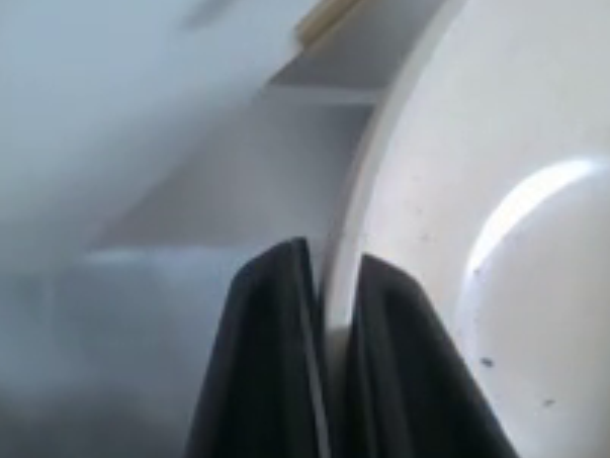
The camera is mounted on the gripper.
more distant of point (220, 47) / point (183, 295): Point (183, 295)
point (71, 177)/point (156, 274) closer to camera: Point (71, 177)
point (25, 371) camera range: 766 millimeters
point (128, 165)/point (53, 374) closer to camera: Point (128, 165)
